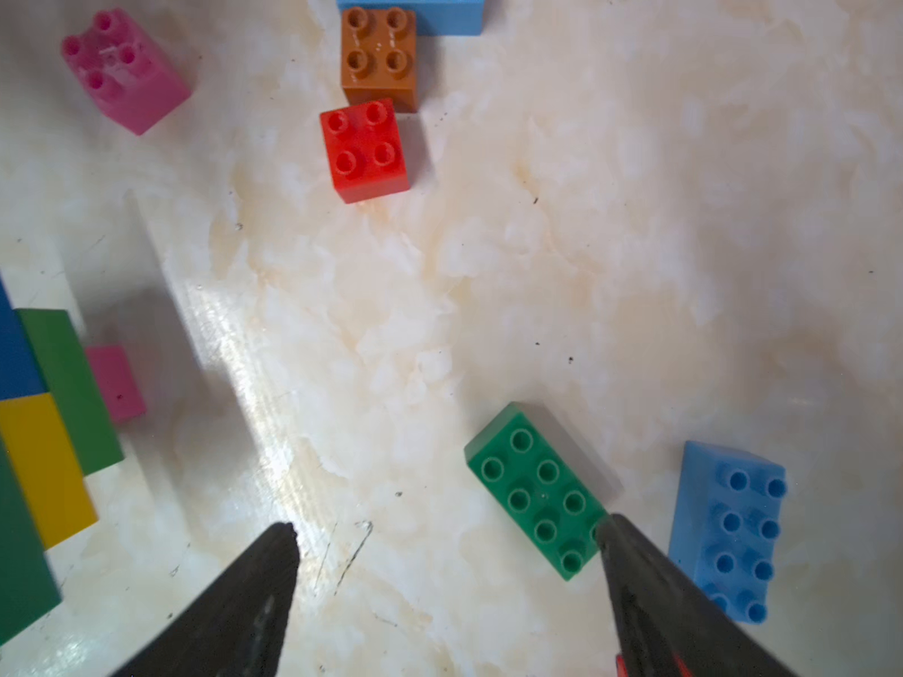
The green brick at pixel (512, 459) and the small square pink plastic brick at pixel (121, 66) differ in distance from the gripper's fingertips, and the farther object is the small square pink plastic brick.
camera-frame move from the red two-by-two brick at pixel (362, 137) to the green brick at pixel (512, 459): 0.064 m to the right, 0.129 m down and 0.000 m back
